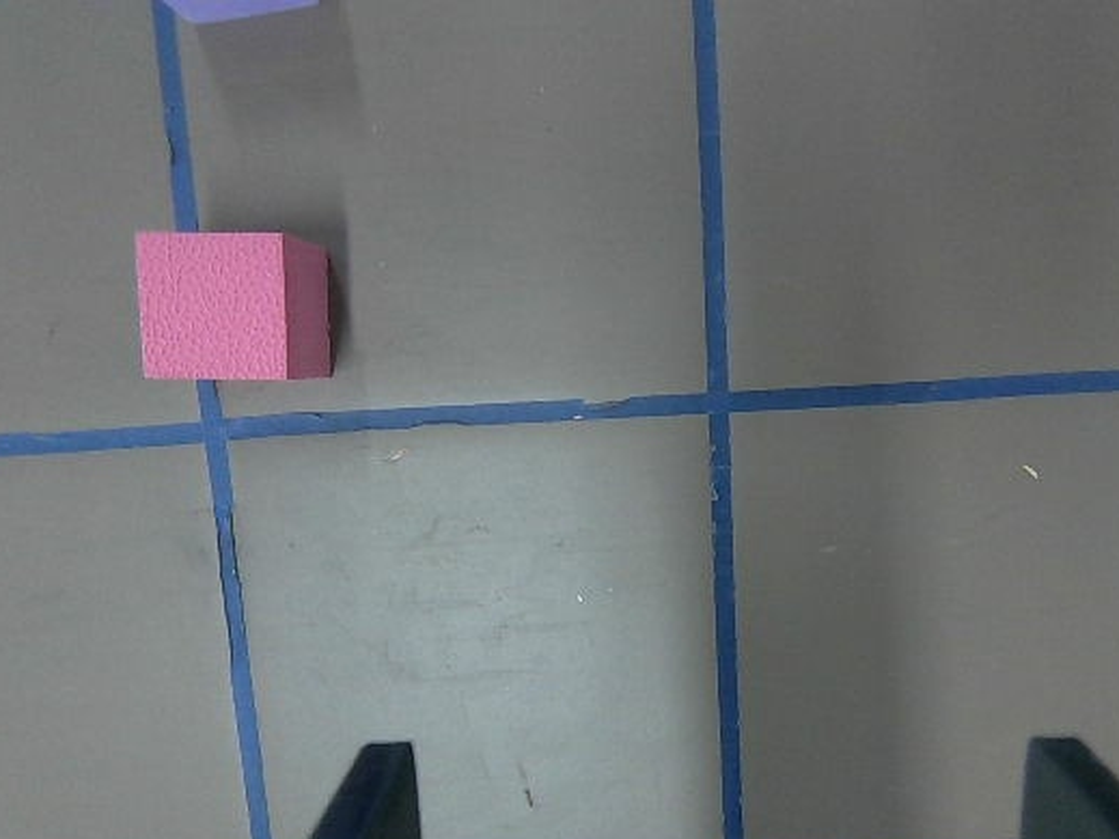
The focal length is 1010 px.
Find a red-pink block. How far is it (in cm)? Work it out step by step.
Location: (233, 303)
Edges: (141, 306), (326, 306)
Apparent size = 326 - 141 = 185 px
Physical size ≈ 7.6 cm
Distance from the camera = focal length × physical size / apparent size = 1010 × 7.6 / 185 = 41.5 cm
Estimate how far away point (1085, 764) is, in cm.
13.1
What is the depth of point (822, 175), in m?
0.458
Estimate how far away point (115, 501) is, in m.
0.483
